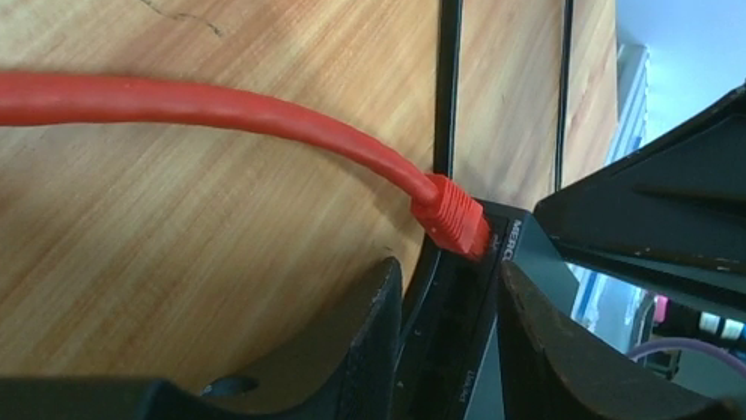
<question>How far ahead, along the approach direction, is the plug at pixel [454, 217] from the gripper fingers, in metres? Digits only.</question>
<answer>0.006</answer>
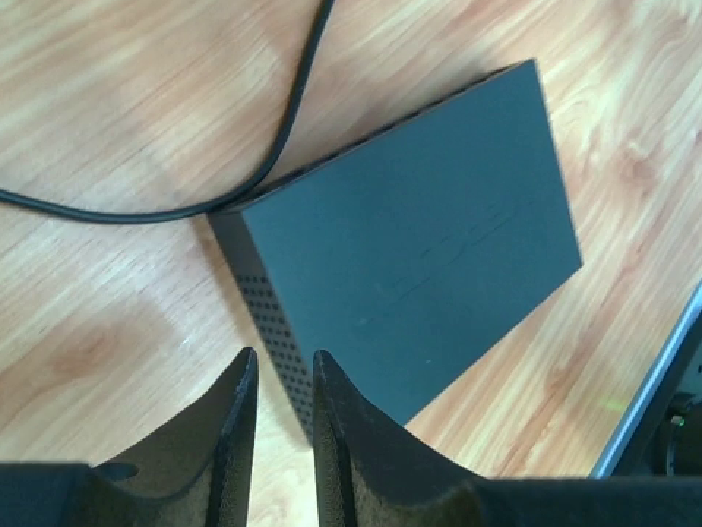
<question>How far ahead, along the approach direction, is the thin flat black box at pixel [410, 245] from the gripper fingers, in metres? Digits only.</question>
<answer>0.066</answer>
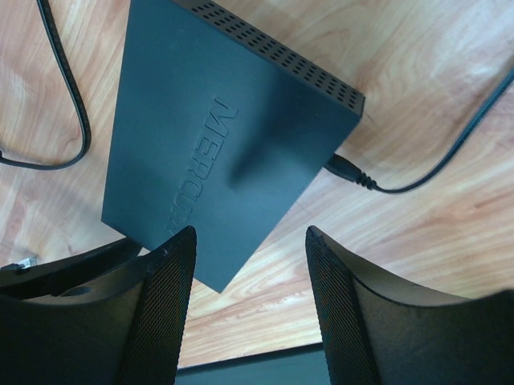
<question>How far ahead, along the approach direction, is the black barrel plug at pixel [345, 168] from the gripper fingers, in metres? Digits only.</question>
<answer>0.022</answer>
